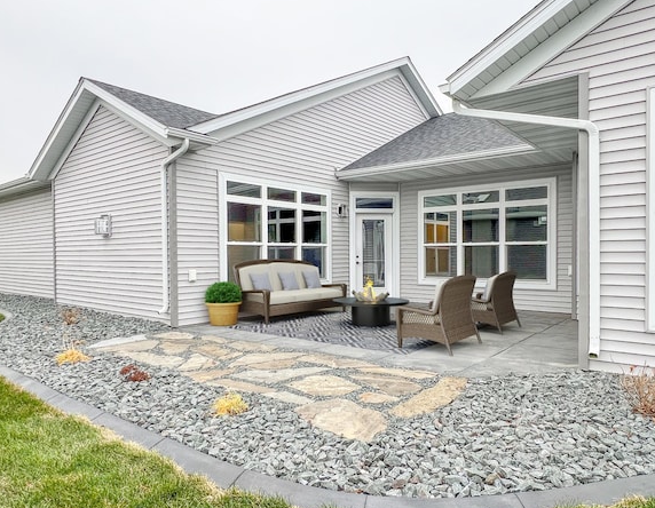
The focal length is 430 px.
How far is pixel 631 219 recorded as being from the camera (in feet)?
12.7

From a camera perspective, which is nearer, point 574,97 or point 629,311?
point 629,311

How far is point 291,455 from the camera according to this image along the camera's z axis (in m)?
2.47

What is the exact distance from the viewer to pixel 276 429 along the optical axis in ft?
9.34

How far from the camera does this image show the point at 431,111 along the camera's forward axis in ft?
43.5

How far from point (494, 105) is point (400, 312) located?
107 inches

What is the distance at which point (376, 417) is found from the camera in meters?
3.02

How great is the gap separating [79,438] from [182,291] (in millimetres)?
4436

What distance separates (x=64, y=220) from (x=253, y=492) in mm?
9605

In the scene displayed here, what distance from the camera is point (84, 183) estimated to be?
29.8ft

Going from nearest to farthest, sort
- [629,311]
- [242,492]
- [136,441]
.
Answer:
[242,492] < [136,441] < [629,311]

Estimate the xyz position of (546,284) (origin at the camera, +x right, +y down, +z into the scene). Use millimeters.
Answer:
(4199, 580, 8193)

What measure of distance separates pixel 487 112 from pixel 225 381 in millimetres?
3879

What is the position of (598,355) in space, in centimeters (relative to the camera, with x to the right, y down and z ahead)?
(256, 96, 403)

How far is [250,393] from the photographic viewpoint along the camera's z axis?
3.61 meters

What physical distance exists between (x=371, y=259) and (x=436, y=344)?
191 inches

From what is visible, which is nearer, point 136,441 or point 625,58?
point 136,441

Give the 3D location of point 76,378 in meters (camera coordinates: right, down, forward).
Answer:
(-2.39, 1.18, 4.15)

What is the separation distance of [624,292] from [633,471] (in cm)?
221

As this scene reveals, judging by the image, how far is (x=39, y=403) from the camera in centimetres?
357

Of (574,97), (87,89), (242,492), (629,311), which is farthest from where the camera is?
(87,89)

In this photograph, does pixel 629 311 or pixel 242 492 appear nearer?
pixel 242 492

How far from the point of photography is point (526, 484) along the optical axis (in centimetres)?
210
